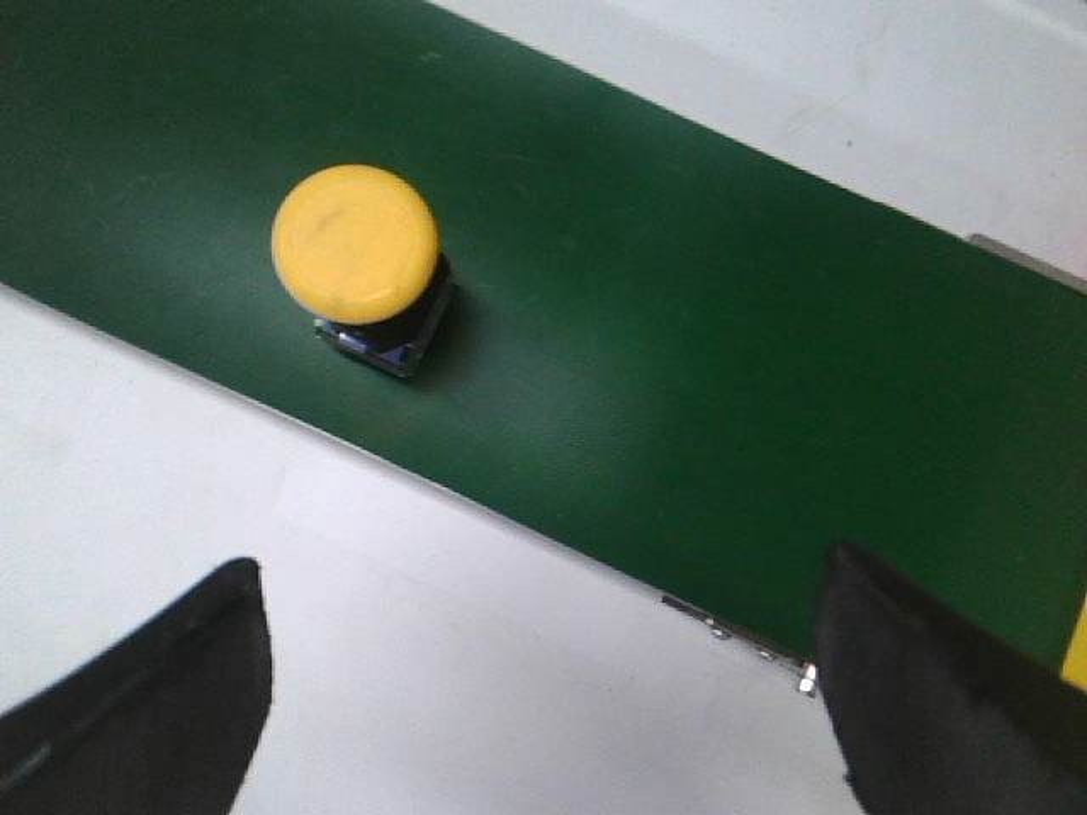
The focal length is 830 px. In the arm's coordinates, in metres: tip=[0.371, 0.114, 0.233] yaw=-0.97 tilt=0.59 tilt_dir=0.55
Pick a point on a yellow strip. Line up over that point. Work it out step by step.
Yellow strip: at (1074, 666)
Where the gripper would land: (537, 596)
Offset right in the image ≈ 0.169 m
Offset up in the image ≈ -0.022 m
Image right, in the arm's axes = (cos(yaw), sin(yaw)) = (cos(-0.97), sin(-0.97)) = (0.565, -0.825)
Image up, in the arm's axes = (-sin(yaw), cos(yaw)) = (0.825, 0.565)
Move = offset right * image right + offset up * image up = 0.169 * (0.565, -0.825) + (-0.022) * (0.825, 0.565) = (0.077, -0.152) m
Target = tip + move = (0.371, 0.114) + (0.077, -0.152) = (0.448, -0.038) m
Distance to move = sqrt(0.077^2 + (-0.152)^2) = 0.170 m
Lined up to begin with (within 0.02 m)? 0.170 >= 0.02, so no
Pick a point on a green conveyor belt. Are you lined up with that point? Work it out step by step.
Green conveyor belt: at (707, 365)
Where the gripper would land: (537, 596)
Offset right in the image ≈ 0.054 m
Offset up in the image ≈ 0.072 m
Image right, in the arm's axes = (cos(yaw), sin(yaw)) = (cos(-0.97), sin(-0.97)) = (0.565, -0.825)
Image up, in the arm's axes = (-sin(yaw), cos(yaw)) = (0.825, 0.565)
Move = offset right * image right + offset up * image up = 0.054 * (0.565, -0.825) + 0.072 * (0.825, 0.565) = (0.090, -0.004) m
Target = tip + move = (0.371, 0.114) + (0.090, -0.004) = (0.461, 0.110) m
Distance to move = sqrt(0.090^2 + (-0.004)^2) = 0.090 m
Lined up (within 0.02 m)? 0.090 >= 0.02, so no
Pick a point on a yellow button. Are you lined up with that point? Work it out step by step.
Yellow button: at (352, 230)
Where the gripper would land: (537, 596)
Offset right in the image ≈ -0.045 m
Offset up in the image ≈ 0.088 m
Image right, in the arm's axes = (cos(yaw), sin(yaw)) = (cos(-0.97), sin(-0.97)) = (0.565, -0.825)
Image up, in the arm's axes = (-sin(yaw), cos(yaw)) = (0.825, 0.565)
Move = offset right * image right + offset up * image up = -0.045 * (0.565, -0.825) + 0.088 * (0.825, 0.565) = (0.047, 0.087) m
Target = tip + move = (0.371, 0.114) + (0.047, 0.087) = (0.418, 0.201) m
Distance to move = sqrt(0.047^2 + 0.087^2) = 0.099 m
Lined up (within 0.02 m)? 0.099 >= 0.02, so no
